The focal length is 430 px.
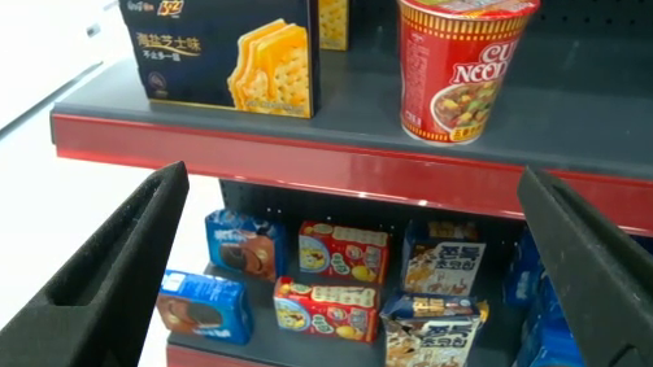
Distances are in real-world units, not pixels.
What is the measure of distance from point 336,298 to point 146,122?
1.076 feet

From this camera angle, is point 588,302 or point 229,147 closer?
point 588,302

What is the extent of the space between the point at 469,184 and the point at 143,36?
0.849ft

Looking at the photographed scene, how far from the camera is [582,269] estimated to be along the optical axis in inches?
3.81

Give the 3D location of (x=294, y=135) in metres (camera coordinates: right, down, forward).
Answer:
(-0.023, -0.034, 0.301)

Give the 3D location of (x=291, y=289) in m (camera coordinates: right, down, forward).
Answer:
(-0.045, 0.137, 0.539)

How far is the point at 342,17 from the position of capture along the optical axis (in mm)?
422

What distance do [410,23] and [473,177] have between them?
0.11m

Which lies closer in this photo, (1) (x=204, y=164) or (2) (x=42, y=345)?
(2) (x=42, y=345)

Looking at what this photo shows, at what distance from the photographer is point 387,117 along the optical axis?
329 millimetres

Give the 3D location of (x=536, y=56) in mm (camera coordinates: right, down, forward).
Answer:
(217, -131, 445)

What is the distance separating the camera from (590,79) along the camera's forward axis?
402 millimetres

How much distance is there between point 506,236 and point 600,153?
423 millimetres

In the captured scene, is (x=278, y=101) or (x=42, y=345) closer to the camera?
(x=42, y=345)

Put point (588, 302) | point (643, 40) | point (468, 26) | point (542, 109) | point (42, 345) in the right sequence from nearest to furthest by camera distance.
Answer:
1. point (42, 345)
2. point (588, 302)
3. point (468, 26)
4. point (542, 109)
5. point (643, 40)

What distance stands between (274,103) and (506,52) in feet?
0.54

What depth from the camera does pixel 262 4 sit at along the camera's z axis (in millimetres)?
296

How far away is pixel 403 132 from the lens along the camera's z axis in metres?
0.31

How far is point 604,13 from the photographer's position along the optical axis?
1.618 ft

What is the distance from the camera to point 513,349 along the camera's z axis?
606 millimetres

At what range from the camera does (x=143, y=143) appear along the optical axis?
0.32m

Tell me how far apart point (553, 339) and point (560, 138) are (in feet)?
0.98

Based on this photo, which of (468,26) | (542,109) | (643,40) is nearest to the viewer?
(468,26)
